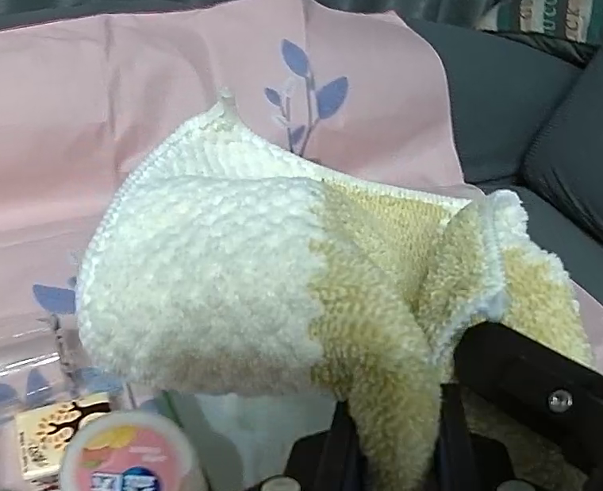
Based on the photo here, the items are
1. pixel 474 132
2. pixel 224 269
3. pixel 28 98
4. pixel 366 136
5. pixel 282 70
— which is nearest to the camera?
pixel 224 269

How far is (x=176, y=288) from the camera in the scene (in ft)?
0.376

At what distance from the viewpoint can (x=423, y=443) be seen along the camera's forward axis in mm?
89

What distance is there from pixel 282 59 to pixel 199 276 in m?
0.509

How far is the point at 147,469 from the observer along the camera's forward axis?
0.176 m

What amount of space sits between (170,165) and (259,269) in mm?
44

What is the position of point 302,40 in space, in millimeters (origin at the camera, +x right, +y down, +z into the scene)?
(-8, -252, 568)

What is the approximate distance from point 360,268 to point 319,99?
1.681ft

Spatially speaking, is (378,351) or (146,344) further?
(146,344)

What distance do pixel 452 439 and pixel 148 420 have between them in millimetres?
154

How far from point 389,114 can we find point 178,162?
1.790 ft

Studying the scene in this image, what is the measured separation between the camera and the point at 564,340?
0.346 feet

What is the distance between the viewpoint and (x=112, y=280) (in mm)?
116

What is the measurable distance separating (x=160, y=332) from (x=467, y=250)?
0.263 ft

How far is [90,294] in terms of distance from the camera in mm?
116

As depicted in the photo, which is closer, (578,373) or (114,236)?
(578,373)

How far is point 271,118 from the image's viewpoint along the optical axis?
1.878ft

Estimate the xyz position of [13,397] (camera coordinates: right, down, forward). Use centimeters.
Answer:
(-22.4, 10.6, 30.8)

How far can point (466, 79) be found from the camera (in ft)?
2.297

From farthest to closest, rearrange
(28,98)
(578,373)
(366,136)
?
(366,136) → (28,98) → (578,373)

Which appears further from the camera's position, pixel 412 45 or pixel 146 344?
pixel 412 45

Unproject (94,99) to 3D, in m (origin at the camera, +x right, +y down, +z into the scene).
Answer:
(-0.243, -0.165, 0.507)

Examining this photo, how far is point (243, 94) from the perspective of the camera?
0.566 m
